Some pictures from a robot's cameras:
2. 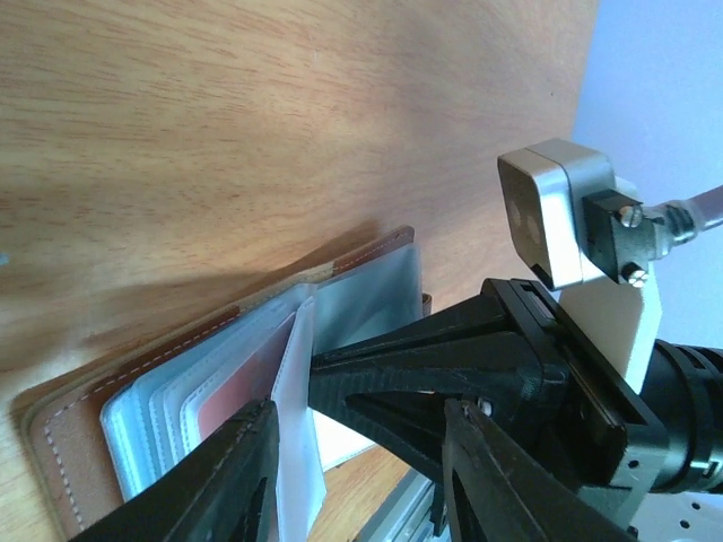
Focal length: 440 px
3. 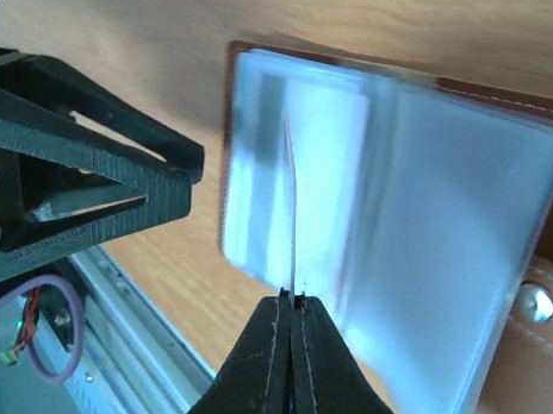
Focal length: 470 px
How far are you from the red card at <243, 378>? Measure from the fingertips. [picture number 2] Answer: approx. 4.2 cm
